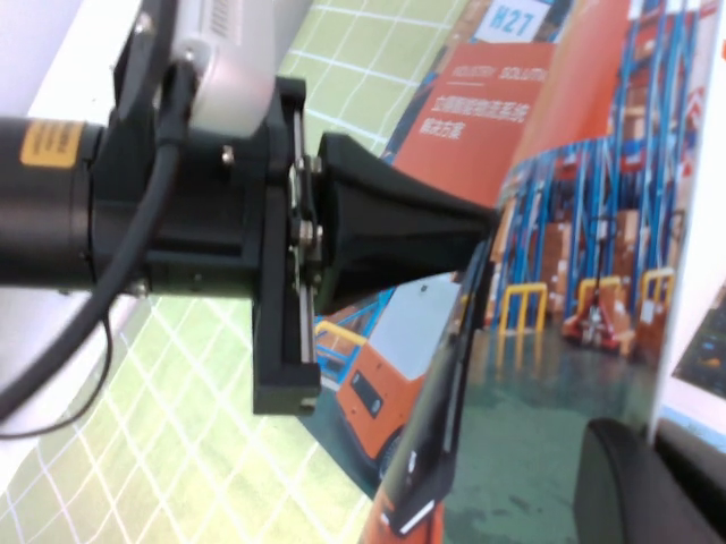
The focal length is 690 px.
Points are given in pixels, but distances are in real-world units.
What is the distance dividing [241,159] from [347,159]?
0.116 ft

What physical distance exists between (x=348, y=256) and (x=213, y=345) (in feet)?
1.003

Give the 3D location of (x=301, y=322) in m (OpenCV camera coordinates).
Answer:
(-0.020, 0.011, 0.222)

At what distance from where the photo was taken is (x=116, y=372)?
2.013 feet

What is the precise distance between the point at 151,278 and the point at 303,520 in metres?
0.209

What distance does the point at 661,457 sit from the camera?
0.337ft

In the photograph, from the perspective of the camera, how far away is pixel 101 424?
0.600m

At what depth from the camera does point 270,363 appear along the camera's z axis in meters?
0.208

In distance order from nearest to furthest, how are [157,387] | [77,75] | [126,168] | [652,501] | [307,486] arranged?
[652,501] → [126,168] → [307,486] → [157,387] → [77,75]

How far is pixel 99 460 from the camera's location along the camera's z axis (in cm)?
58.0

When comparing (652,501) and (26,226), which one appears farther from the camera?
(26,226)

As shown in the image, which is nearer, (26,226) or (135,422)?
(26,226)

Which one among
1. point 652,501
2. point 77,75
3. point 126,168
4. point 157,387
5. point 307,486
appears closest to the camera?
point 652,501

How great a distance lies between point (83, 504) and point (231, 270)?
17.25 inches

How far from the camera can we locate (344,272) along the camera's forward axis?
0.237m

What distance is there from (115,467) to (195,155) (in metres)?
0.406

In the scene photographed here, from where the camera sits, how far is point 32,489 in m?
0.657

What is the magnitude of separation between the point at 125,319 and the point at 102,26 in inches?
20.01

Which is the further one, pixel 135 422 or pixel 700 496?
pixel 135 422

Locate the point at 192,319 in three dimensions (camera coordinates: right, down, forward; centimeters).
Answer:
(-13.5, 2.5, 54.8)

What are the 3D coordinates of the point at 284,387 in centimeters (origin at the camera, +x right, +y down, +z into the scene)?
(-2.3, 3.0, 20.6)

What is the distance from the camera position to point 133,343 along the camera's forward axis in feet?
1.992

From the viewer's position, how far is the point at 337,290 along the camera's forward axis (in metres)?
0.245
